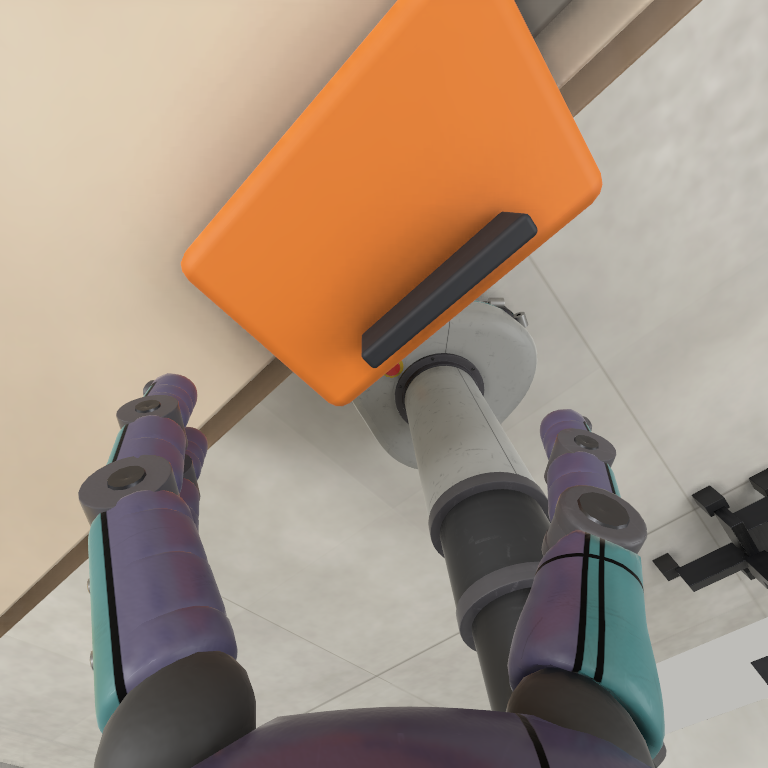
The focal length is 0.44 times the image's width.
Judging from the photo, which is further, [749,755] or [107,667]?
[749,755]

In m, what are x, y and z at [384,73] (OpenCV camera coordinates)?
(0.000, -0.094, 0.109)

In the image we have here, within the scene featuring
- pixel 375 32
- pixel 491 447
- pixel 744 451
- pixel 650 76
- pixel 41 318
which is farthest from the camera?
pixel 744 451

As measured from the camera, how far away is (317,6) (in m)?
0.12

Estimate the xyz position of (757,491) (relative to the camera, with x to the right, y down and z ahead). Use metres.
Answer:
(1.365, 0.393, 1.312)

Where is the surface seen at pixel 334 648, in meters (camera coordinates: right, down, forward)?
(-0.226, 1.208, 1.639)

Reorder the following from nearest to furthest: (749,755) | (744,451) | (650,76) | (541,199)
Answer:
(541,199) → (650,76) → (744,451) → (749,755)

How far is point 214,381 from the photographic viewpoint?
0.19 meters

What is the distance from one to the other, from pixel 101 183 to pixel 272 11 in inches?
3.62

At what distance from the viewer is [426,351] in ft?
2.32

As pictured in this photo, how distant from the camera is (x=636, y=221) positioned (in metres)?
0.86

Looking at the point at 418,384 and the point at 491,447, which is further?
the point at 418,384

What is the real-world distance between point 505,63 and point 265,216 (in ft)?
0.29

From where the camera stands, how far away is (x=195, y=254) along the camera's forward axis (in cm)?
13.0

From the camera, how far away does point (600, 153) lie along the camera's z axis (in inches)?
31.23

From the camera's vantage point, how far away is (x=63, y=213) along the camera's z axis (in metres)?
0.15

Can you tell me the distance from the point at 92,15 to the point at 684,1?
240 mm

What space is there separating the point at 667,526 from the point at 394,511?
3.475ft

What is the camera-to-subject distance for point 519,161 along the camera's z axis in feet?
0.40

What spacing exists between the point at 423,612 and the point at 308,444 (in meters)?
0.99

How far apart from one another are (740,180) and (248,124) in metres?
1.18

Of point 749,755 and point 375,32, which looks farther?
point 749,755

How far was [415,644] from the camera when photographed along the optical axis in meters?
1.66
